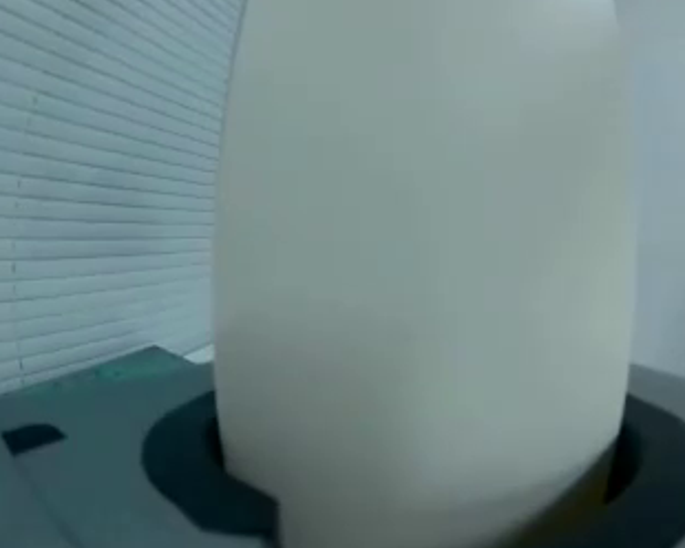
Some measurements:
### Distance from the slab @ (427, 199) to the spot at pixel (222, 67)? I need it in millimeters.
590 mm.

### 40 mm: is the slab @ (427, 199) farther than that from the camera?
Yes.

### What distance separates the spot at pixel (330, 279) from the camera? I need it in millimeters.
78 mm.

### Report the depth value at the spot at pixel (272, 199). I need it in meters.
0.077 m.

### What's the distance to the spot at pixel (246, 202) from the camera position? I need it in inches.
3.1 in.

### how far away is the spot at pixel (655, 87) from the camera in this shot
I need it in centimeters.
79.6 cm.

